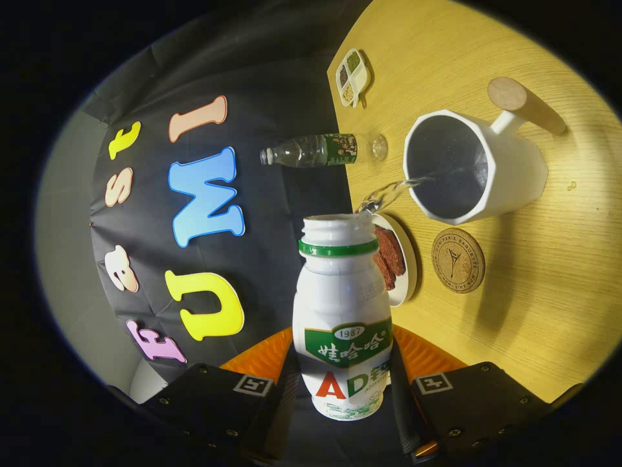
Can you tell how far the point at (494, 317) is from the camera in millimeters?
156
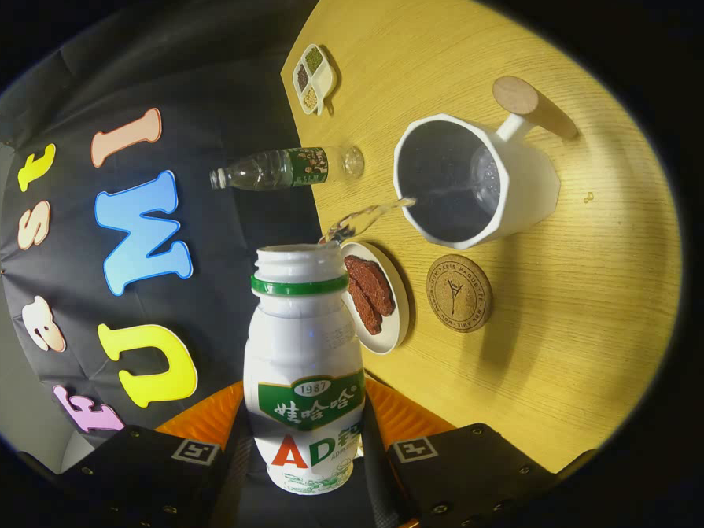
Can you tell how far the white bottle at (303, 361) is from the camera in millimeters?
88
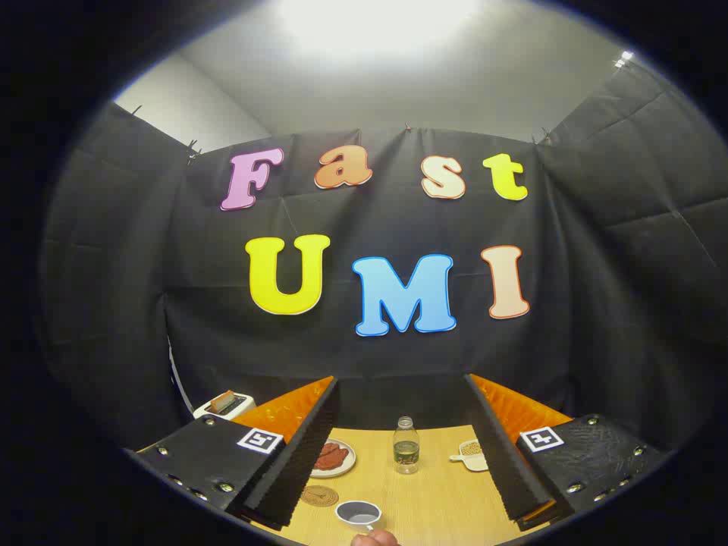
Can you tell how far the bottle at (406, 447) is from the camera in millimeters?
387
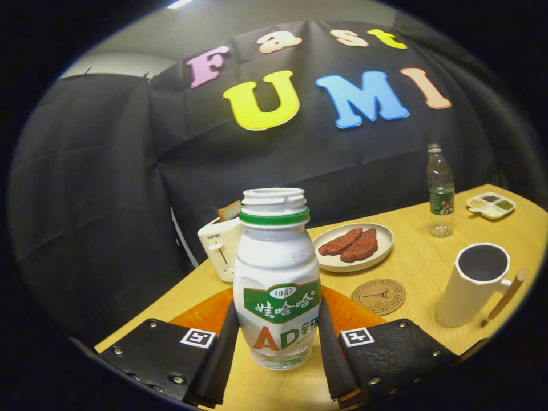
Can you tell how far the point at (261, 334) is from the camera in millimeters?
93
